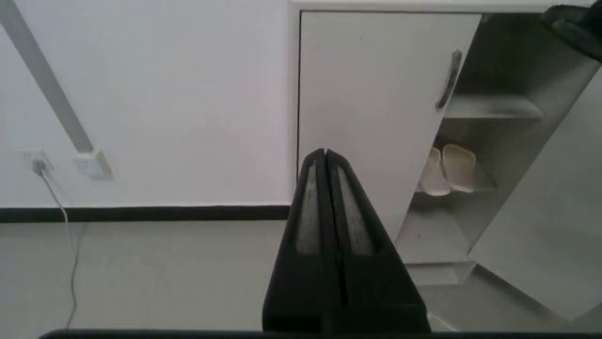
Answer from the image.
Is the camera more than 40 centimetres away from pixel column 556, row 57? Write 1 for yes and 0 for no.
1
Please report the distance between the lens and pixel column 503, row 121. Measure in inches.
Its depth is about 25.2 inches.
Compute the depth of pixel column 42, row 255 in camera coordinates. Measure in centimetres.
It's 87.7 centimetres away.
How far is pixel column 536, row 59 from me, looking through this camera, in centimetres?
It's about 55.3 centimetres away.
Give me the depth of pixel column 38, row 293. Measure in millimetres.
The depth is 807 millimetres.
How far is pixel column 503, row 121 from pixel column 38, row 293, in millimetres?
~1194 millimetres
